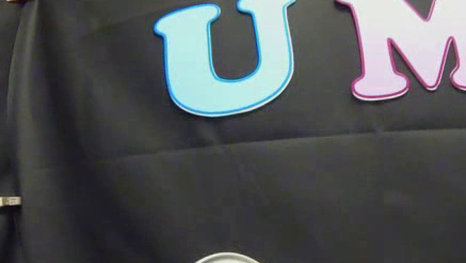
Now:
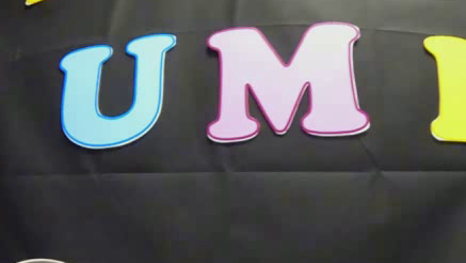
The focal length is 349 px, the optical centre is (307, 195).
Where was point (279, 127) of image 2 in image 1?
[430, 83]
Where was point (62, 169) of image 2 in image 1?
[174, 144]
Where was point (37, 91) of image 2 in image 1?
[130, 61]
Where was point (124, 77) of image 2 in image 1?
[240, 36]
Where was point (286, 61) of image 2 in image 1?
[424, 15]
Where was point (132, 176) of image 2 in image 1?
[266, 145]
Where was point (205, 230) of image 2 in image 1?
[360, 197]
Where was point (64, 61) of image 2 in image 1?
[160, 24]
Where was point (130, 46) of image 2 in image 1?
[242, 3]
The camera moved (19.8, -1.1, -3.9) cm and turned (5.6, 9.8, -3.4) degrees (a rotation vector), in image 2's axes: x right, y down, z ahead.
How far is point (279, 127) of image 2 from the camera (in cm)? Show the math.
Same point in image 1: (430, 83)
Lens distortion: too large to triangulate
Depth ≈ 71.8 cm
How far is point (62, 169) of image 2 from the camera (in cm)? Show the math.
Same point in image 1: (174, 144)
Lens distortion: too large to triangulate
Depth ≈ 68.2 cm
